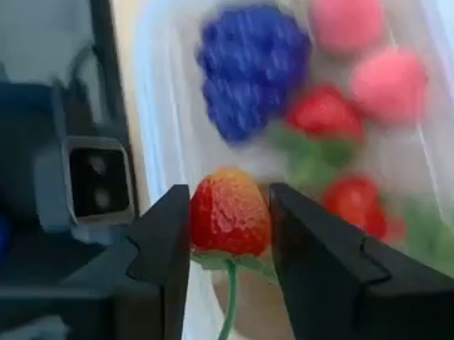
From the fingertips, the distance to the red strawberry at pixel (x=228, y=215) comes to 0.7 centimetres.
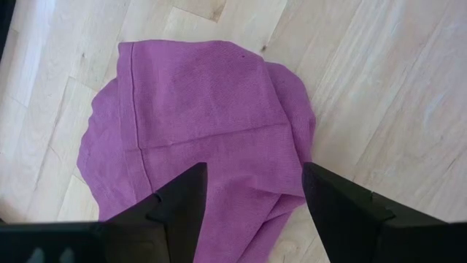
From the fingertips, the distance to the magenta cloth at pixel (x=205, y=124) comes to 6.9 centimetres.
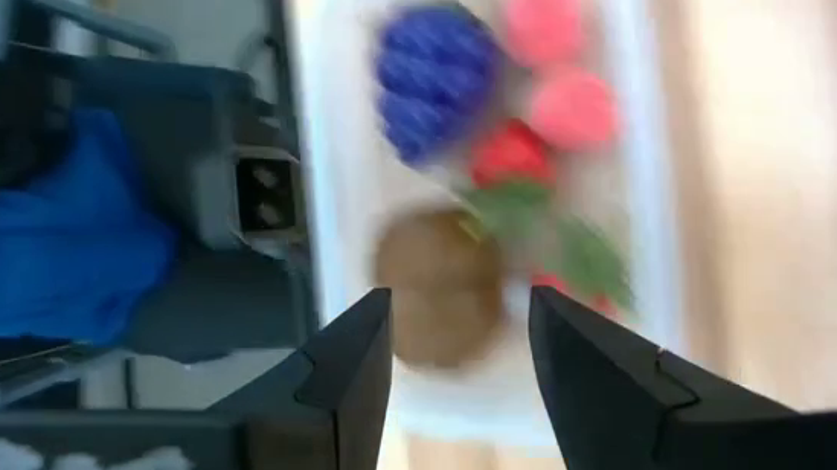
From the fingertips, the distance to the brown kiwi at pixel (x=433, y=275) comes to 7.5 centimetres.
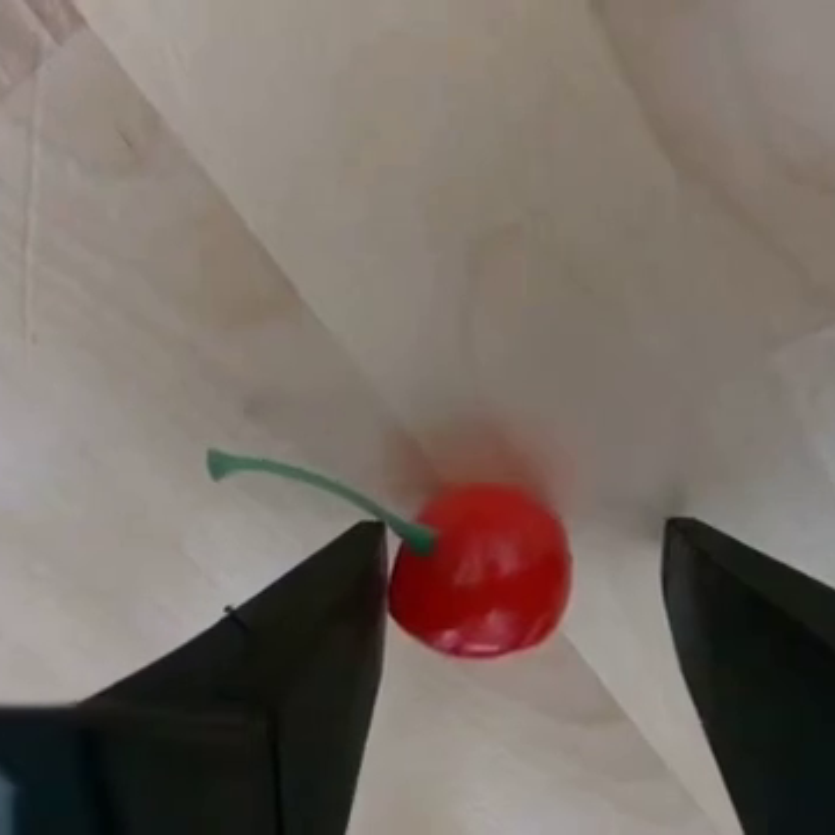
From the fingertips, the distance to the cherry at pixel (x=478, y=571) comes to 0.8 centimetres.
